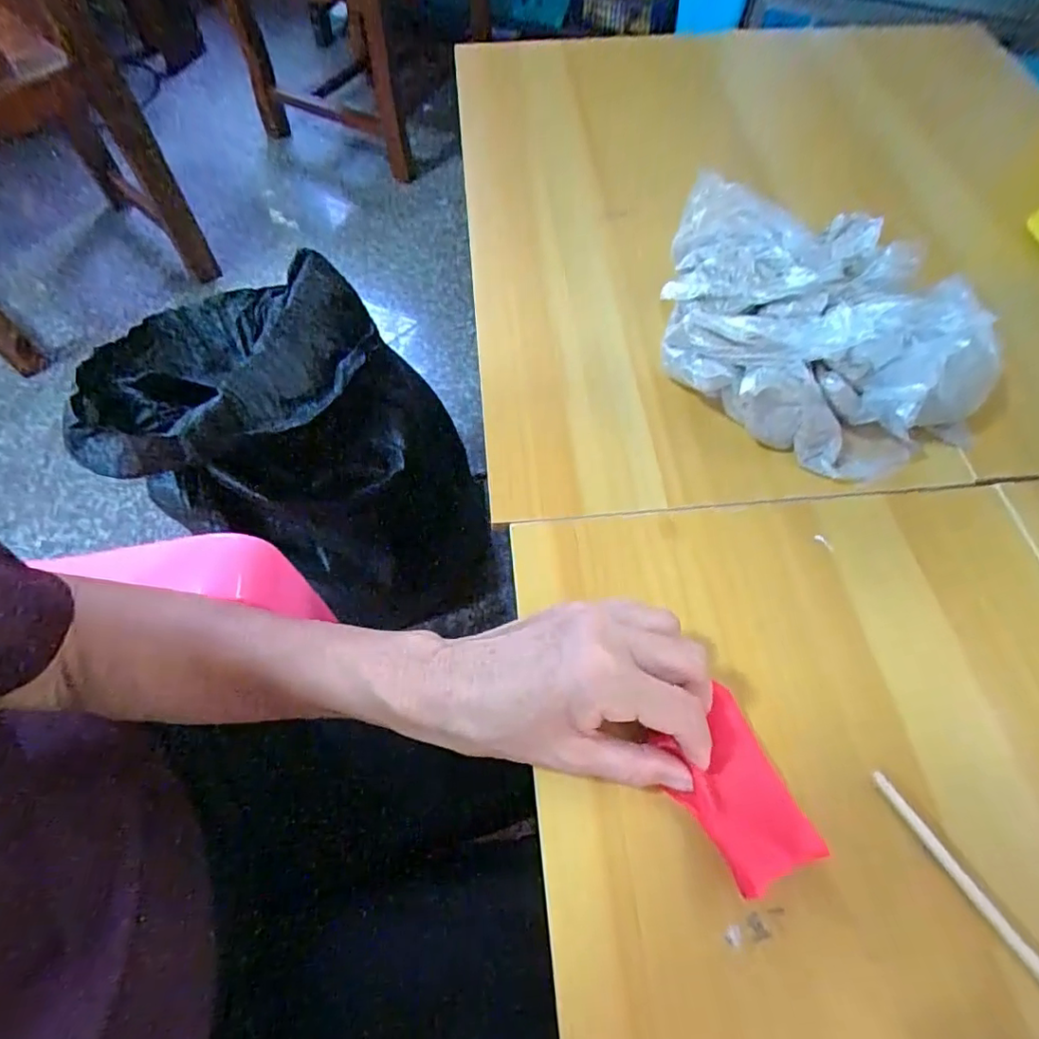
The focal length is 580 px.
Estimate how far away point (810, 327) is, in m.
0.345
